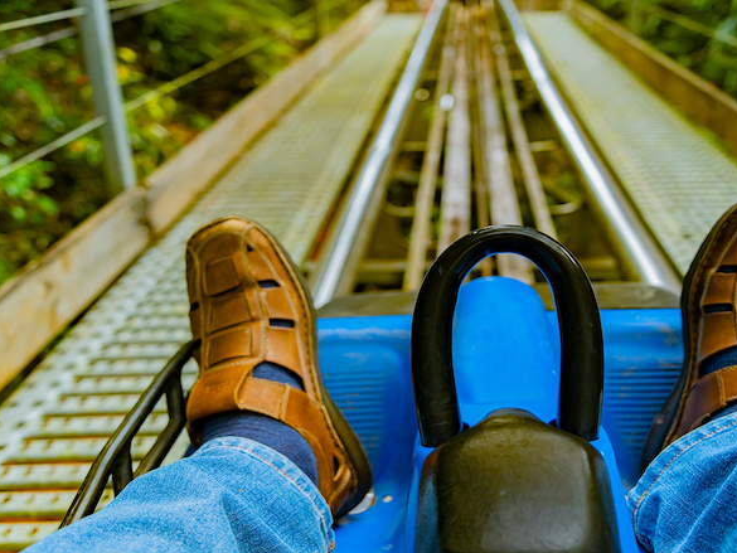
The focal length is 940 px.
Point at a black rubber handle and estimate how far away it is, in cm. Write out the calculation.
Position in the image: (568, 314)
Edges: (412, 347), (599, 316)
Apparent span = √((599 − 412)² + (347 − 316)²) = 190 px
Physical span ≈ 13.0 cm
Depth = focal length × physical span / apparent span = 940 × 13.0 / 190 = 64.3 cm
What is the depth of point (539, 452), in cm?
61.5
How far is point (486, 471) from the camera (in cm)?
60.7
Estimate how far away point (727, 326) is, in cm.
93.2
